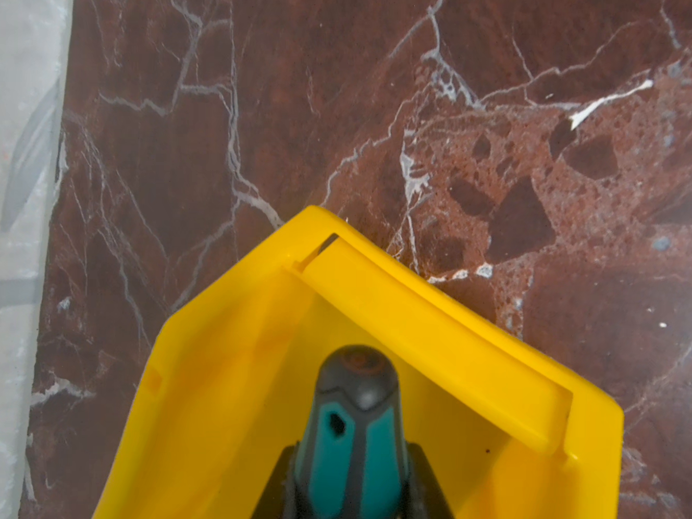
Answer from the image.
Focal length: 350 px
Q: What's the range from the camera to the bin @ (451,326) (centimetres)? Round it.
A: Approximately 11 centimetres.
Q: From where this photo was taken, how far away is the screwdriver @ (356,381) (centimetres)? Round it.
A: Approximately 7 centimetres.
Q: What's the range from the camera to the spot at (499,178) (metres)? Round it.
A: Approximately 0.14 metres.
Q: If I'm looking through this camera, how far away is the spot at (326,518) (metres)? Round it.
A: Approximately 0.07 metres.
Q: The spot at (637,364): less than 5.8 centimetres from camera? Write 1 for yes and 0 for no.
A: 0
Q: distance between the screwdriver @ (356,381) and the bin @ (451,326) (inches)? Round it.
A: Approximately 2 inches.
